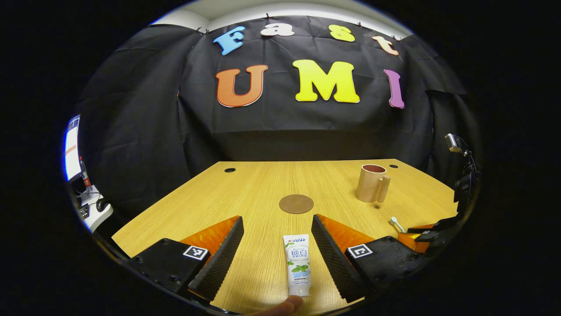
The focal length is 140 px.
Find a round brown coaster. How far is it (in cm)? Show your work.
Position in the image: (296, 204)
Endpoints: (278, 204), (314, 204)
Size in the image = 314 - 278 = 36 px
True size ≈ 8.9 cm
Distance = focal length * true size / size in the image = 140 * 8.9 / 36 = 34.6 cm
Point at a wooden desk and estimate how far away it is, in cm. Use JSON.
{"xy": [245, 184], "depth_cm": 45.3}
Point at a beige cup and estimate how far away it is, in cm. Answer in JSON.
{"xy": [372, 183], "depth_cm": 28.5}
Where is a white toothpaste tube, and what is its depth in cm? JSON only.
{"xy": [297, 263], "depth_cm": 15.8}
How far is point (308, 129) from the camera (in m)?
0.662
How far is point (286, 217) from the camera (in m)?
0.288
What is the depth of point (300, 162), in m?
0.669
